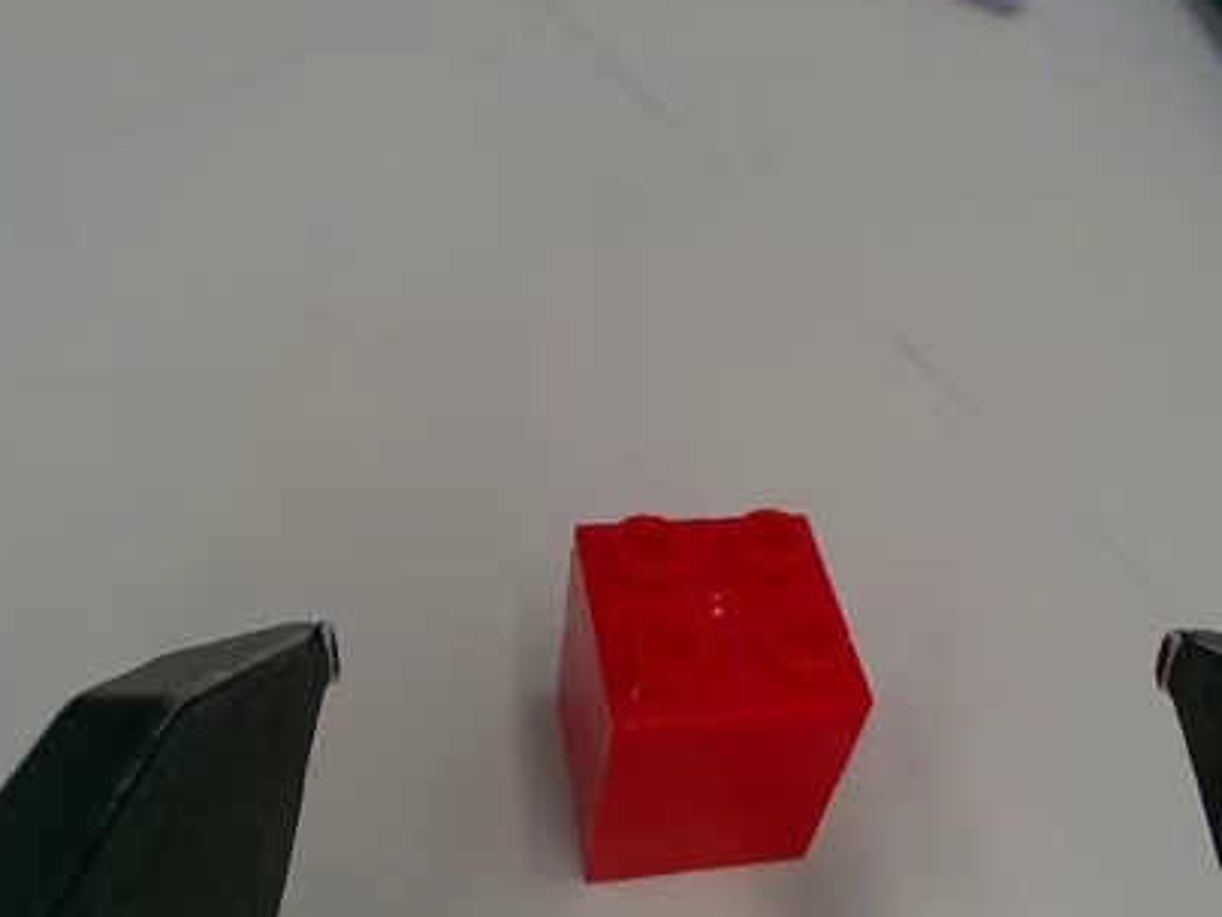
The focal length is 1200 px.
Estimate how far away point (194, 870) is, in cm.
7.3
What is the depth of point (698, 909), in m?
0.163
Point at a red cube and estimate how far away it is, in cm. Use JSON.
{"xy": [716, 692], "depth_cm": 13.8}
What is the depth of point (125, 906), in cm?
6.4
